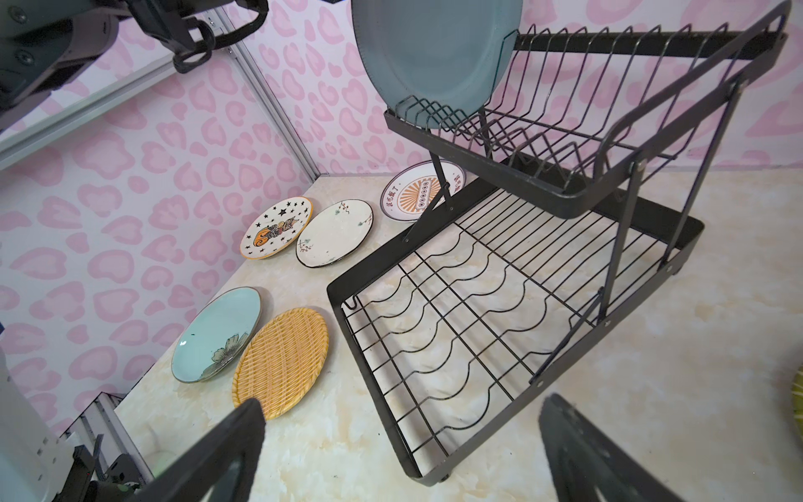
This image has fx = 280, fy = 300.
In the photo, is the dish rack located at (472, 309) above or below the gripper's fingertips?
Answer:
Above
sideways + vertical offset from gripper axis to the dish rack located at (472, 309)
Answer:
10.8 centimetres to the right, 15.9 centimetres down
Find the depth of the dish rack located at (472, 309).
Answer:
About 39.7 centimetres
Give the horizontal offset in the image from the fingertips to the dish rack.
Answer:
10.8 centimetres to the right
